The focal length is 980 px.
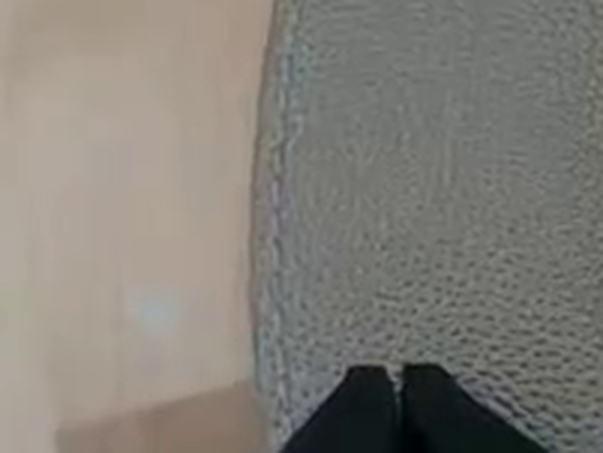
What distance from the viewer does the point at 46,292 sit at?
12.4 centimetres

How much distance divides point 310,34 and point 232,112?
14 mm

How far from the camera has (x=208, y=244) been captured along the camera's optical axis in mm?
120

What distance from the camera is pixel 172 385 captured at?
11.6 cm

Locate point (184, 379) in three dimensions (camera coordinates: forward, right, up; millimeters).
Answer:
(116, -14, -18)

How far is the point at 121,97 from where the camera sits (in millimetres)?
129

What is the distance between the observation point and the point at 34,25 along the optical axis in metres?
0.136

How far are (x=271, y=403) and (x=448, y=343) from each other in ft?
0.069

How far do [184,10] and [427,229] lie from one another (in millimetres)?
46

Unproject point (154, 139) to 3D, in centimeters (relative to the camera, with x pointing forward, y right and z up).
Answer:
(12.6, -1.9, 1.1)

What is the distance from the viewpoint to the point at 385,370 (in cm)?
10.5

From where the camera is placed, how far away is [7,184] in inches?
5.12

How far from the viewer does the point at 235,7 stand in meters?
0.128

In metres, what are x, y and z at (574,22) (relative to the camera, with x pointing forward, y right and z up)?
(0.113, 0.032, 0.024)

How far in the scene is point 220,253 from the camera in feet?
0.391

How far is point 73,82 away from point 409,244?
0.053 m

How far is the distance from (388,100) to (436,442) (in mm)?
47

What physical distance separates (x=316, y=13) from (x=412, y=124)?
0.063 feet
